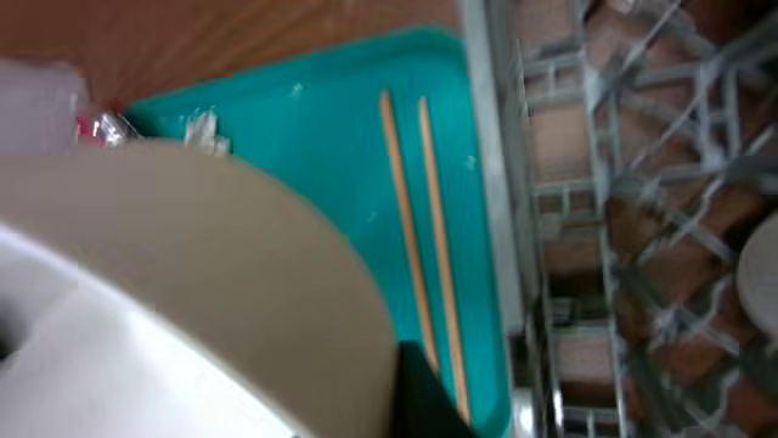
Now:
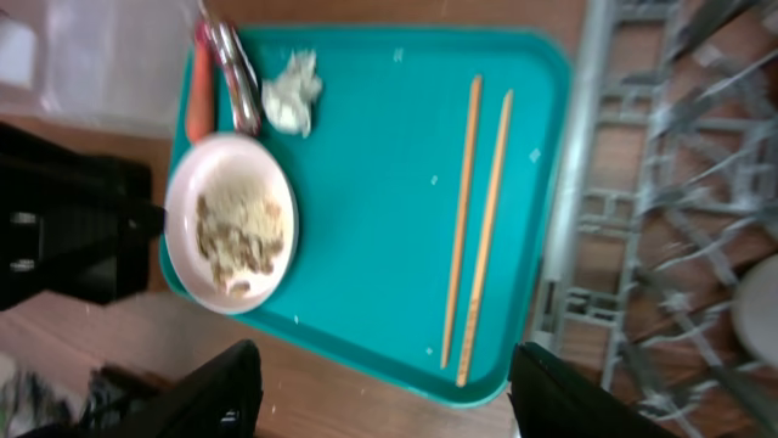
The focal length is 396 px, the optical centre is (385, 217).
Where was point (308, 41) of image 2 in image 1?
[205, 103]
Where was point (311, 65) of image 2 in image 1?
[211, 127]
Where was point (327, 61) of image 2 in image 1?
[228, 117]
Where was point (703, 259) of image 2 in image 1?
[686, 238]
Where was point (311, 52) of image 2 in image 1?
[209, 114]
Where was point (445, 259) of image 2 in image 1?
[409, 300]
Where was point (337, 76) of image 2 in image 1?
[241, 130]
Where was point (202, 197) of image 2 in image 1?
hidden
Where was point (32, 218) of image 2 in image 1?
moved
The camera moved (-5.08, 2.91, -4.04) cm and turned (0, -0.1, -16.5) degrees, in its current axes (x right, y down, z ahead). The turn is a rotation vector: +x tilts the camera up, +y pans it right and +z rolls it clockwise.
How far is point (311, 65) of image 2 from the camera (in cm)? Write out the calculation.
Match in image 1: (211, 127)
Lens distortion: small
With the camera's turn undone = (211, 127) rotated by (0, 0.1, 16.5) degrees = (245, 81)
Shift in x = 245 − 311 = -66 px
Pixels from centre = 245 − 385 = -140 px
Depth = (focal length × move right − pixels from centre × move ahead) ÷ shift = (396 × (-5.08) − (-140) × (-4.04)) ÷ (-66) = (-2011.68 − 565.6) ÷ (-66) = -2577.28 ÷ (-66) = 39.0 cm
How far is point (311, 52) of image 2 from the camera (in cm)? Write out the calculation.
Match in image 1: (209, 114)
Lens distortion: small
With the camera's turn undone = (209, 114) rotated by (0, 0.1, 16.5) degrees = (246, 68)
Shift in x = 246 − 311 = -65 px
Pixels from centre = 246 − 385 = -139 px
Depth = (focal length × move right − pixels from centre × move ahead) ÷ shift = (396 × (-5.08) − (-139) × (-4.04)) ÷ (-65) = (-2011.68 − 561.56) ÷ (-65) = -2573.24 ÷ (-65) = 39.6 cm
